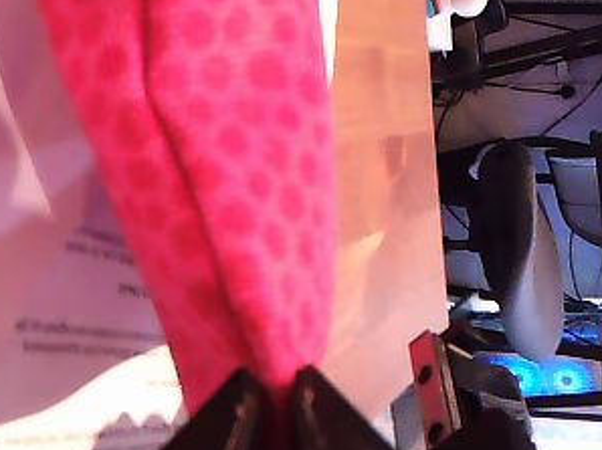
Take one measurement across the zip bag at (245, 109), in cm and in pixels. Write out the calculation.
True size ≈ 3.7 cm
Endpoints: (90, 138), (329, 94)
Size in pixels = √((329 − 90)² + (138 − 94)²) = 243 px
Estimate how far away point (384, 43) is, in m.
0.477
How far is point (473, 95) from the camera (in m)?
3.145
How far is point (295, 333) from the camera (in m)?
0.131
